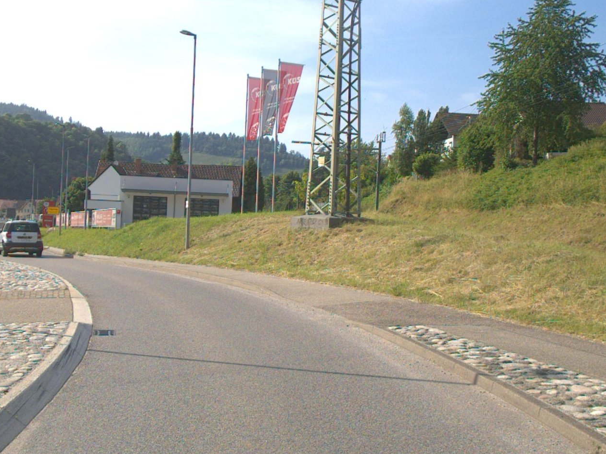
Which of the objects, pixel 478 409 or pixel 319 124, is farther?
pixel 319 124

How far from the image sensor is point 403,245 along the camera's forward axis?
19.7 m

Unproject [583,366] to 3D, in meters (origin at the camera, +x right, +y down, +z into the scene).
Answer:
(2.77, 1.32, 7.92)

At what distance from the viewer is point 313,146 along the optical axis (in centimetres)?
2590

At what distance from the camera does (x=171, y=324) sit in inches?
436

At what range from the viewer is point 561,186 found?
47837 millimetres

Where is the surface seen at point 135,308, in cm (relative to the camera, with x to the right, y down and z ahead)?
(-286, 133, 1317)

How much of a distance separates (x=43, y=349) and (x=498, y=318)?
273 inches

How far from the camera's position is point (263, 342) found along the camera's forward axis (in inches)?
383

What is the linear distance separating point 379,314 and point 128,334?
4349 millimetres

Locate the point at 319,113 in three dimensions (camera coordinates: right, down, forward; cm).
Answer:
(54, -358, 2584)

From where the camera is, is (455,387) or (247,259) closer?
(455,387)

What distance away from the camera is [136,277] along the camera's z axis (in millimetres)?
20322

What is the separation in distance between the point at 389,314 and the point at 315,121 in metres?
14.3

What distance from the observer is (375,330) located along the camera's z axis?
11015 millimetres

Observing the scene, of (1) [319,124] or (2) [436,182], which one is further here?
(2) [436,182]

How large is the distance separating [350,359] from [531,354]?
6.33ft

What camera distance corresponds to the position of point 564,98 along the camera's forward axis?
61200mm

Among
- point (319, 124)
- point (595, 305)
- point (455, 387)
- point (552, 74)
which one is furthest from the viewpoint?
point (552, 74)

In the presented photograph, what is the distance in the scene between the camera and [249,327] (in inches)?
437

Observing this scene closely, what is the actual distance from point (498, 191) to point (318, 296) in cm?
4488

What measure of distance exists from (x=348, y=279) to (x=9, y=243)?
842 inches

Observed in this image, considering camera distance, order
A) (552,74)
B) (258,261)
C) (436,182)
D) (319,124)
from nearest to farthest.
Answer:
(258,261)
(319,124)
(552,74)
(436,182)
